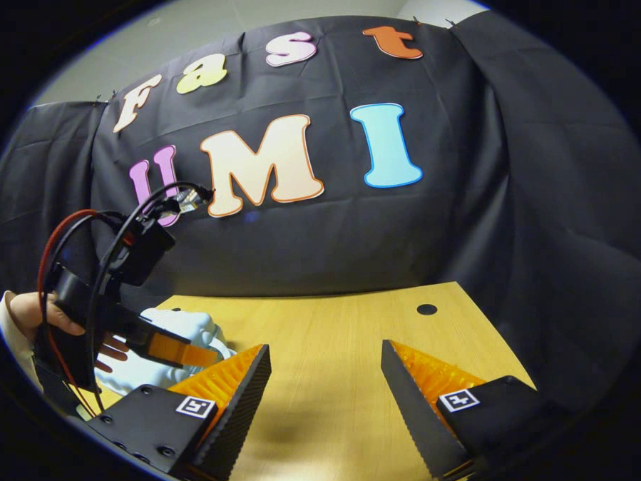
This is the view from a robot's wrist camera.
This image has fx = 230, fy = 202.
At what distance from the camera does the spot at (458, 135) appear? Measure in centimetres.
52.6 centimetres
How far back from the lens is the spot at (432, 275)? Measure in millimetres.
661 millimetres
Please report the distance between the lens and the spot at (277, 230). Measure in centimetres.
67.8 centimetres
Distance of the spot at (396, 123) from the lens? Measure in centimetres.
55.5 centimetres
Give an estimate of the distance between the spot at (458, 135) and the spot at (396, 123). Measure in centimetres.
19.9 centimetres
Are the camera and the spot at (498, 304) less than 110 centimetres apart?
yes
